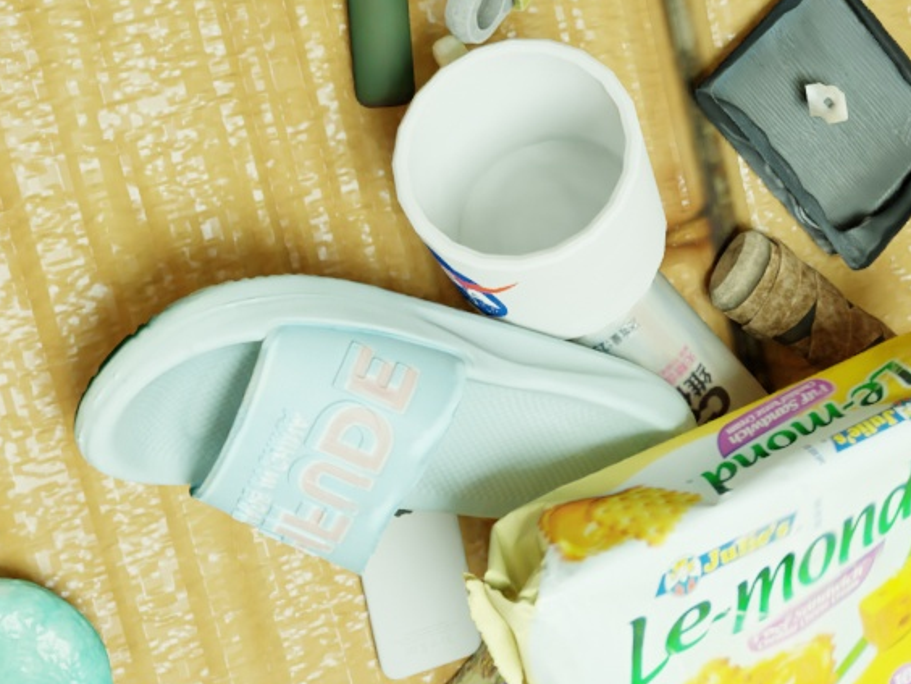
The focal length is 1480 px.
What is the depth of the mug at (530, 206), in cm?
57.9
